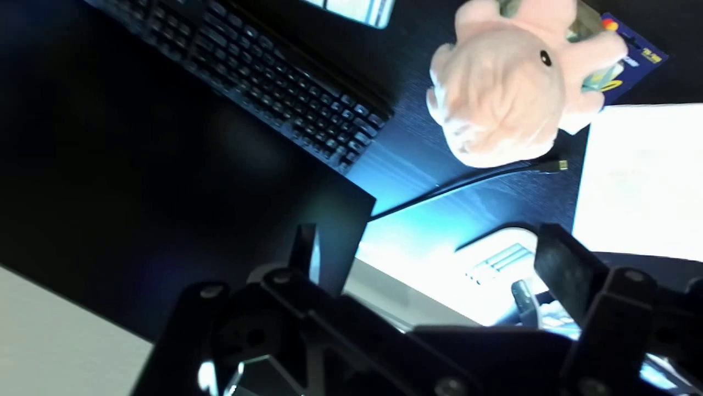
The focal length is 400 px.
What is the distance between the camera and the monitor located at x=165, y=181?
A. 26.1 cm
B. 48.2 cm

B

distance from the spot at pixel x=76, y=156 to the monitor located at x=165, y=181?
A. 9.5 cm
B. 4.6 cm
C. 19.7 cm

A

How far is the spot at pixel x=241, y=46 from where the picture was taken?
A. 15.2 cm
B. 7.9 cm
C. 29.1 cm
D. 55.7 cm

D

